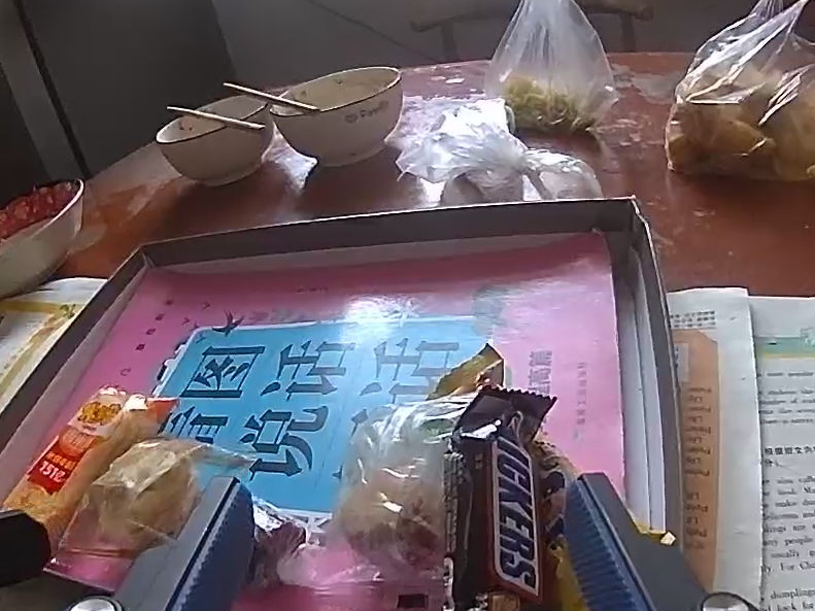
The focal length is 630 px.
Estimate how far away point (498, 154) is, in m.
0.371
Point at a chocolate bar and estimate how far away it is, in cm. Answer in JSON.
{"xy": [498, 572], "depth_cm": 15.9}
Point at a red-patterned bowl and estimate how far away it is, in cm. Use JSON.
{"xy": [5, 256], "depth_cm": 43.0}
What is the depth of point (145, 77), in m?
1.081
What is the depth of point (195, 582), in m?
0.087
